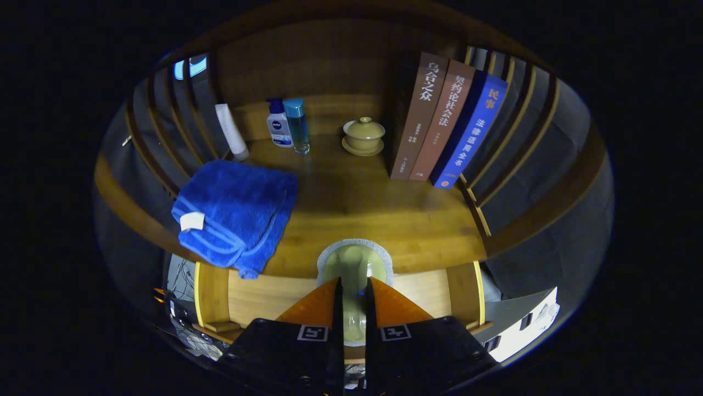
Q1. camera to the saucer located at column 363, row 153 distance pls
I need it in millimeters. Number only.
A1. 349

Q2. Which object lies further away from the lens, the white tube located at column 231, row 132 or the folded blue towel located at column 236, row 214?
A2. white tube

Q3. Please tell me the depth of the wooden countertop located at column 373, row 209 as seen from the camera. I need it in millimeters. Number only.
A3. 287

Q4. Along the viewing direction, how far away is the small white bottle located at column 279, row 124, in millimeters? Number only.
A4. 307

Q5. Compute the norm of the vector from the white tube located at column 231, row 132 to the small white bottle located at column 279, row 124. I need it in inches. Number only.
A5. 4.2

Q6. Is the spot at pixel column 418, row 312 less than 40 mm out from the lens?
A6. No.

